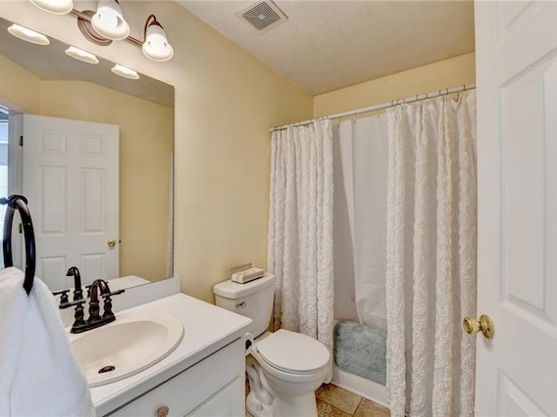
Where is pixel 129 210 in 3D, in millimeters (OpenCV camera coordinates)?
(-726, 12, 1212)

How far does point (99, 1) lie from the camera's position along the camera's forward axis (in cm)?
97

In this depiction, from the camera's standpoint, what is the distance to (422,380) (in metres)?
1.35

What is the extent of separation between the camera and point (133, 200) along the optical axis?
1.22 meters

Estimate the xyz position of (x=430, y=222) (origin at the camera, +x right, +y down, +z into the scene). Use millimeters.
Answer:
(846, 79, 1370)

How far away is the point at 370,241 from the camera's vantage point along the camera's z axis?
1643mm

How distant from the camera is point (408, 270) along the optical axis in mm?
1438

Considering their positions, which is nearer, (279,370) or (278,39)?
(279,370)

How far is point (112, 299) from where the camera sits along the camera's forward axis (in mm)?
1100

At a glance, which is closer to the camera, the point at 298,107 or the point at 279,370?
the point at 279,370

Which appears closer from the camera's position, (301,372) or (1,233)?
(1,233)

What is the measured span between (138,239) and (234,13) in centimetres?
135

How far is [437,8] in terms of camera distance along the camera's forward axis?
4.51 ft

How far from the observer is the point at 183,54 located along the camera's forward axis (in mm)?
1398

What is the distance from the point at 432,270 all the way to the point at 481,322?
694mm

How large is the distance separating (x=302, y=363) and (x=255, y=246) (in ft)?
2.78

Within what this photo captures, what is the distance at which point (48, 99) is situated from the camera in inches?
38.1

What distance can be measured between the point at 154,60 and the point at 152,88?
13 cm

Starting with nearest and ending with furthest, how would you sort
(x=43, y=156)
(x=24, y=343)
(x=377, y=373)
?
(x=24, y=343) < (x=43, y=156) < (x=377, y=373)

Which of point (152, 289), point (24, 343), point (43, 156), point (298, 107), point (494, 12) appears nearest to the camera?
point (24, 343)

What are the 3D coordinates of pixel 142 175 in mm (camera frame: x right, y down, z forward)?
(-684, -165, 1249)

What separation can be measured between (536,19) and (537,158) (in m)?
0.31

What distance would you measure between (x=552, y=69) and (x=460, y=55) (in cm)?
171
